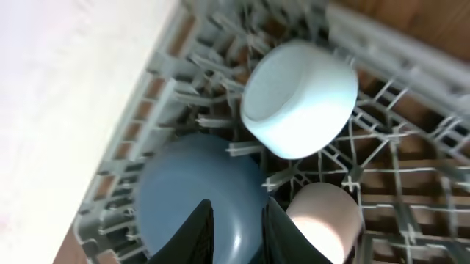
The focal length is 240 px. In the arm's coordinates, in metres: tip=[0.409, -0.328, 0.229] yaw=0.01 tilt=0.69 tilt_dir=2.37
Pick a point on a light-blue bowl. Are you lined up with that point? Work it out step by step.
Light-blue bowl: at (298, 95)
Where the gripper would land if lowered straight down: (325, 167)
Error right in the image ≈ -0.005 m
Error up in the image ≈ 0.068 m
Image right, in the arm's axes = (cos(yaw), sin(yaw)) = (cos(0.01), sin(0.01)) = (1.000, 0.010)
Image up, in the arm's axes = (-sin(yaw), cos(yaw)) = (-0.010, 1.000)
Move = error right × image right + error up × image up = -0.005 × (1.000, 0.010) + 0.068 × (-0.010, 1.000) = (-0.006, 0.068) m
Goal = tip + move = (0.409, -0.328) + (-0.006, 0.068) = (0.403, -0.260) m
Length of the move = √((-0.006)² + 0.068²) = 0.068 m
Lined up (within 0.02 m)? 0.068 ≥ 0.02, so no
